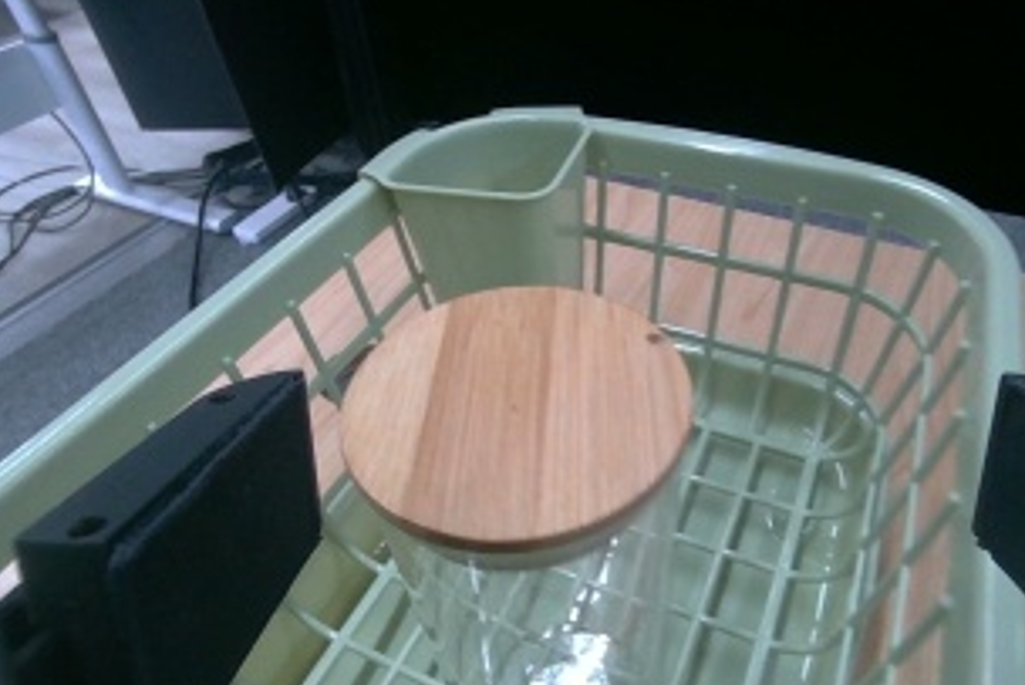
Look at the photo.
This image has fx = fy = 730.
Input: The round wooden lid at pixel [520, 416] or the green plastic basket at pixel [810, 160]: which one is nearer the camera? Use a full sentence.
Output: In the depth comparison of the round wooden lid at pixel [520, 416] and the green plastic basket at pixel [810, 160], the closer one is the round wooden lid.
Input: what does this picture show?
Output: A wrist camera view of a clear jar with a round wooden lid in a light green plastic rack, with black gripper fingers at the sides.
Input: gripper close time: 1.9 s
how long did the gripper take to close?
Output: 1.9 s
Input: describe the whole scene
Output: A light green plastic rack with grid sides sits on a wood-look surface, holding a clear container topped with a wooden lid. A small green holder hangs in the rack's corner, and black gripper fingers show at the left and right edges. Behind it there are dark panels, a light metal desk leg and some loose cables on the floor.
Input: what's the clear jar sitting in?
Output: The clear jar is inside a light green plastic dish rack or basket.
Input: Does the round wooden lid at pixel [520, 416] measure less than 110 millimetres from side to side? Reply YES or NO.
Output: YES
